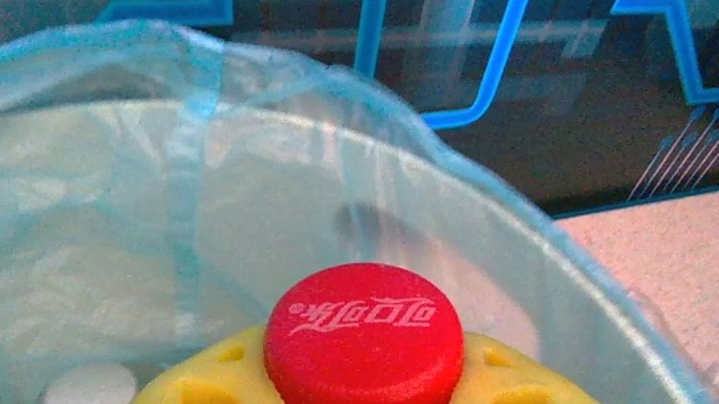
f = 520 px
Moving the white-capped bottle at (88, 403) over to the red-capped bottle at (363, 350) requires a horizontal shift in the frame to the right.
Horizontally in the image, the red-capped bottle at (363, 350) is, relative to the blue liner, to the right.
the blue liner is the destination; in depth from the camera, the red-capped bottle at (363, 350) goes farther
Pushing the red-capped bottle at (363, 350) to the white-capped bottle at (88, 403) moves it, in depth from the camera, farther
